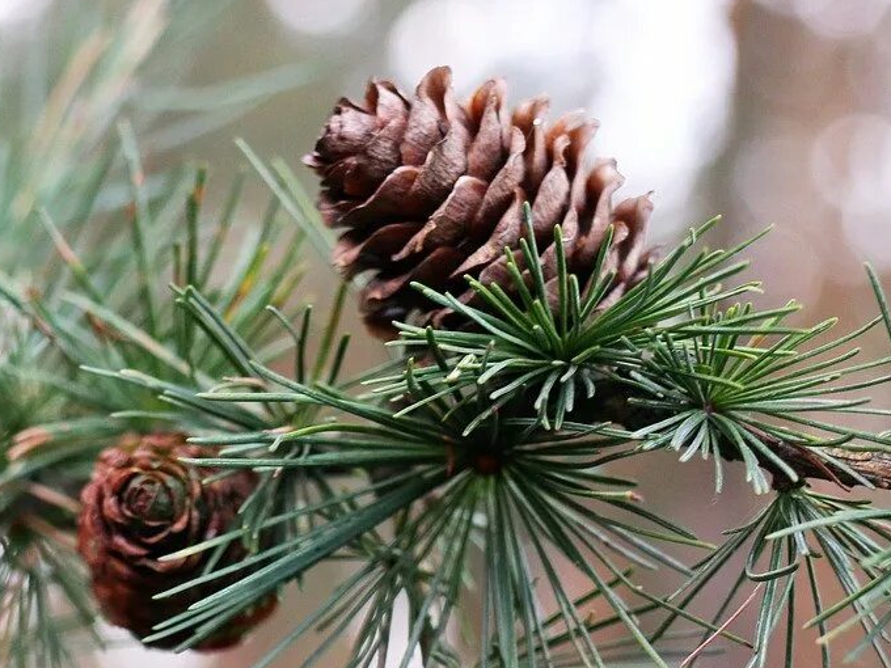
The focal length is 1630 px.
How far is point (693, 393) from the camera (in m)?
0.13
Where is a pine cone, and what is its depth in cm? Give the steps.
Location: (465, 194)
Edges: (304, 160), (650, 211)
Span in pixels = sqrt((650 - 304)**2 + (211 - 160)**2) = 350 px
Real span ~ 3.0 cm
Distance from the camera = focal length * real span / span in pixels = 1630 * 3.0 / 350 = 14.0 cm
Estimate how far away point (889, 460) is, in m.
0.13
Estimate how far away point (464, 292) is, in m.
0.14
